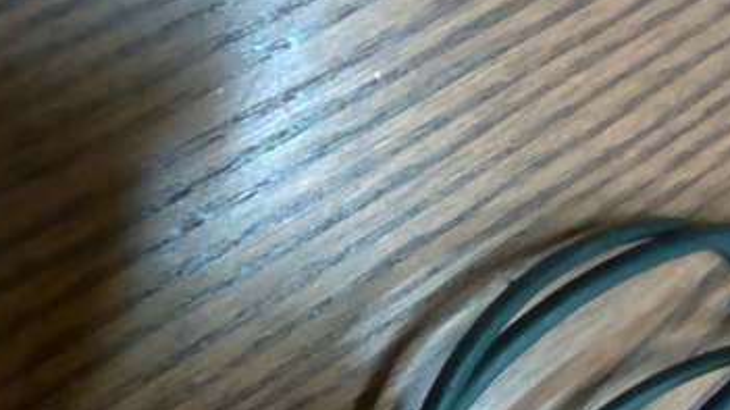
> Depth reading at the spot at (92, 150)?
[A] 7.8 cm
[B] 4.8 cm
A
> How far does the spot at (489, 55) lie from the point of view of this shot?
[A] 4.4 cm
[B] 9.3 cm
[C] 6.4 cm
B
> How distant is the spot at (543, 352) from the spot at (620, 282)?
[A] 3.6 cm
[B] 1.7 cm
B
